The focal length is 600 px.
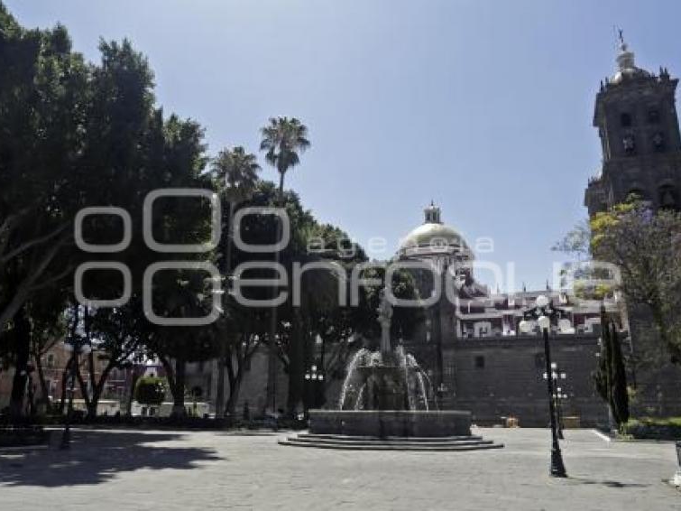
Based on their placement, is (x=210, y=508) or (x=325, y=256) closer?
(x=210, y=508)

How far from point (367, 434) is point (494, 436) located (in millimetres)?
12913

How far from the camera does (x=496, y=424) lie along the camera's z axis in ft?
173

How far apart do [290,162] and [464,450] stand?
957 inches

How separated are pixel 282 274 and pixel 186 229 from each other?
12013 mm

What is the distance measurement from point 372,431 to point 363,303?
25204mm

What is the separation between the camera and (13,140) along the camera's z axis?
2008 centimetres

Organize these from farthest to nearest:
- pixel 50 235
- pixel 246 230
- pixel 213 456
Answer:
pixel 246 230
pixel 50 235
pixel 213 456

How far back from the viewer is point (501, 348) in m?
56.9

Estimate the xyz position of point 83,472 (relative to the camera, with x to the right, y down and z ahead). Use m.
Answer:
(-5.91, 4.99, 13.69)

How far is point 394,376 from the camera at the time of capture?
23795mm

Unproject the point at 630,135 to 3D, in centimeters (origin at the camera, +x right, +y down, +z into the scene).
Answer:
(2199, -905, 4593)

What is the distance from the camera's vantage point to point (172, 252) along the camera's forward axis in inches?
997

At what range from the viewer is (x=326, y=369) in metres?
51.5

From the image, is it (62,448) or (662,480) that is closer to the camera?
(662,480)

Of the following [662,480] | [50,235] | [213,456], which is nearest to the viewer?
[662,480]

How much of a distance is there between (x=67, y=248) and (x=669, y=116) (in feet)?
139

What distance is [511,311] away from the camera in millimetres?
63823

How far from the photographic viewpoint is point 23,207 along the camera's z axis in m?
21.3

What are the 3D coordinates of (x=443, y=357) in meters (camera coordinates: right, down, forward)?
(9.88, 9.85, 57.95)

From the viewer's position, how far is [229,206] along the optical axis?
39836 millimetres

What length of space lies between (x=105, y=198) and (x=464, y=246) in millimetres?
58528
